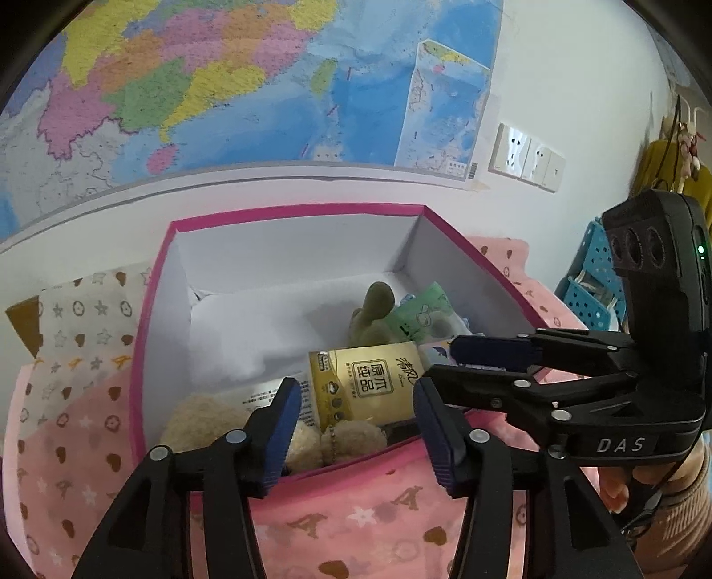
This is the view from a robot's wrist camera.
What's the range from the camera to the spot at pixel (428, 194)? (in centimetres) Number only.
35.8
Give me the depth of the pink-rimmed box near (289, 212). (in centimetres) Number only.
25.8
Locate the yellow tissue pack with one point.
(365, 383)
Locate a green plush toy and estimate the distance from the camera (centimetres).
(374, 307), 22.8 centimetres
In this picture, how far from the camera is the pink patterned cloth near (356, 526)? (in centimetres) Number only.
15.6
